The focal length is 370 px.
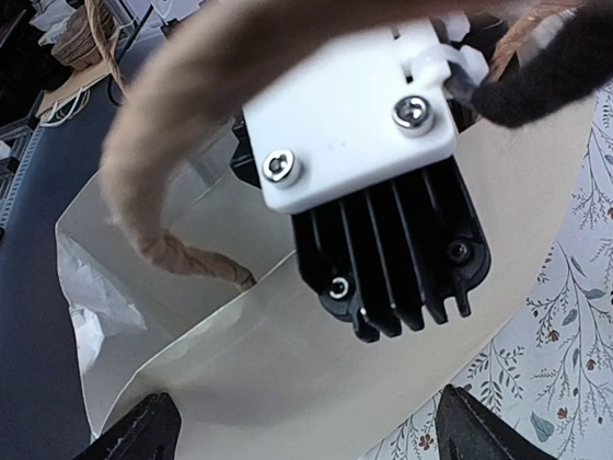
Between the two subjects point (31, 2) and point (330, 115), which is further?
point (31, 2)

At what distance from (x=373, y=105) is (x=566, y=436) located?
0.376m

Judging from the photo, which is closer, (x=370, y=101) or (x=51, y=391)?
(x=370, y=101)

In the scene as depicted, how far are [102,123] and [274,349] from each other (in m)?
0.630

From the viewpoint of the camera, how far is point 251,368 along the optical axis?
0.107 meters

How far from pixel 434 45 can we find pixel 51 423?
0.561 meters

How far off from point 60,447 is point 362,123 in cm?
53.5

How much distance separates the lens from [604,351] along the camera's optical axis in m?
0.278

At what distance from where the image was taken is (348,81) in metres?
0.067

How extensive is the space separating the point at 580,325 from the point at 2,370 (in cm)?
77.0

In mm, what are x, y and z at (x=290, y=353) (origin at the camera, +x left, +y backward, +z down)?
(5, -113, 39)

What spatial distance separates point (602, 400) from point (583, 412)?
2.5cm

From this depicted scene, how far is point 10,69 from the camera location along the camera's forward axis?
227.9 centimetres

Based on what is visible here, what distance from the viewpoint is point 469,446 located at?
0.074 m

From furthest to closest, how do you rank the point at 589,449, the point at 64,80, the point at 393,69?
the point at 64,80
the point at 589,449
the point at 393,69

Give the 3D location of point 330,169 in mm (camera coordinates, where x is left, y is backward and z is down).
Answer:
(-4, -66, -11)

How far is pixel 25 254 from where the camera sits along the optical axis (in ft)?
1.640

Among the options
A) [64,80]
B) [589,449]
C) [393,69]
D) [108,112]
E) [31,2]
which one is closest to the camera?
[393,69]

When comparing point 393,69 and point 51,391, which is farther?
point 51,391

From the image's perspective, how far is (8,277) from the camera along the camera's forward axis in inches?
19.40

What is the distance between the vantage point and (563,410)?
10.62 inches

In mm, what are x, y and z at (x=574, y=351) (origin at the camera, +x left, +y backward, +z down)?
(-263, -289, 120)

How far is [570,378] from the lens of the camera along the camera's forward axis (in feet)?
0.917
